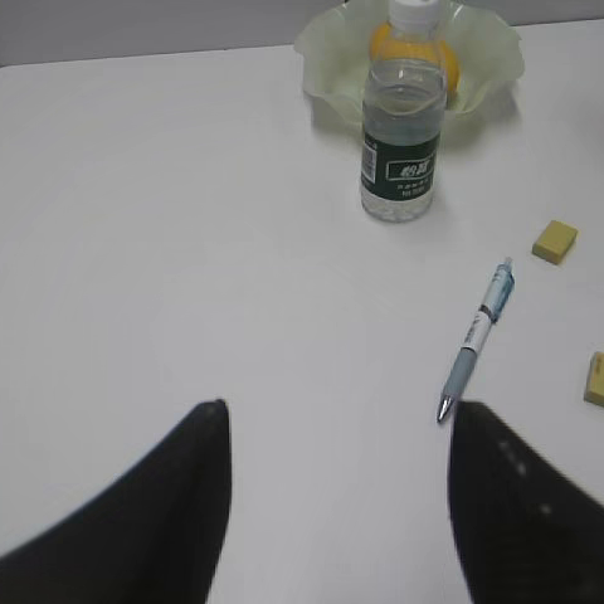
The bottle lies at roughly 0.422 m from the camera.
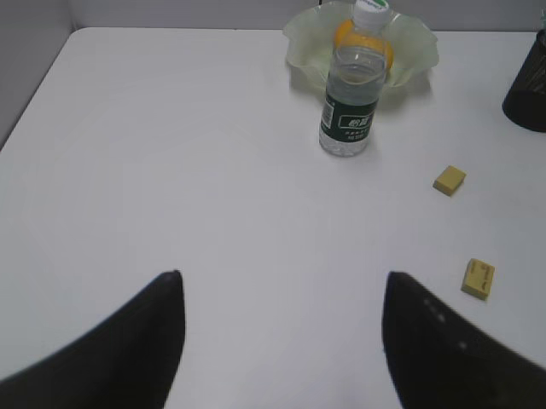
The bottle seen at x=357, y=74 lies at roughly 0.422 m from the camera.
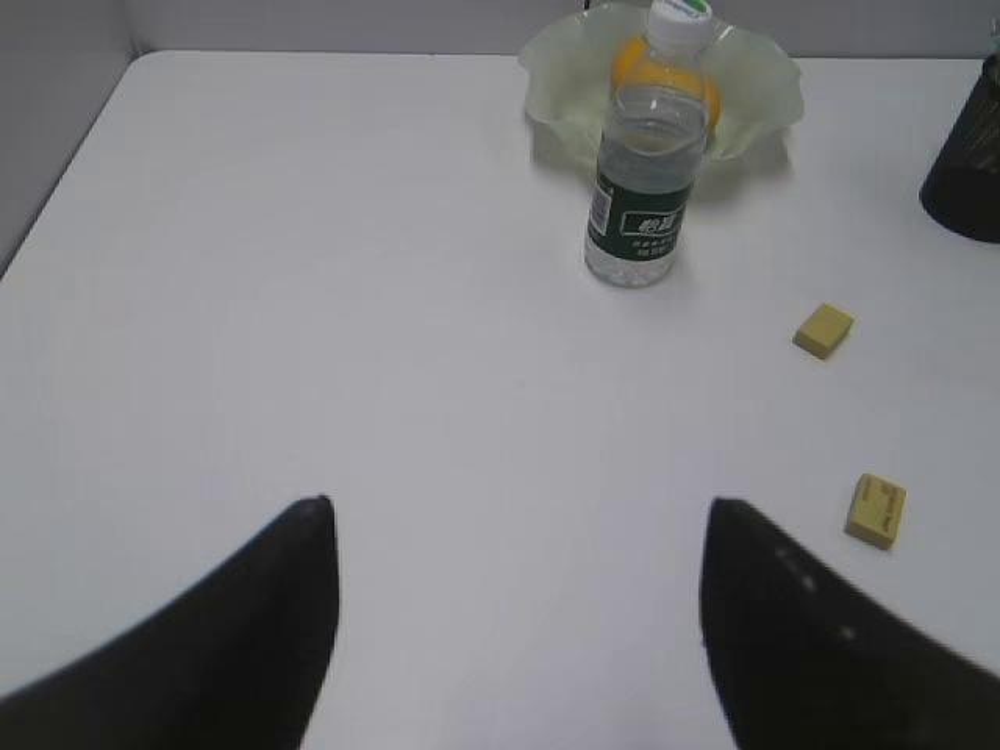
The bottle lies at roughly 0.428 m from the camera.
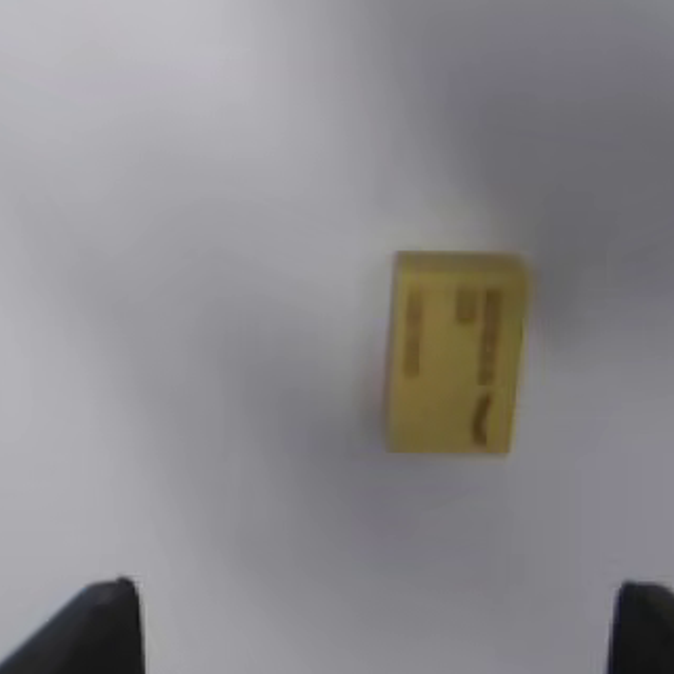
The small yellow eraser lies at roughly 0.164 m from the camera.
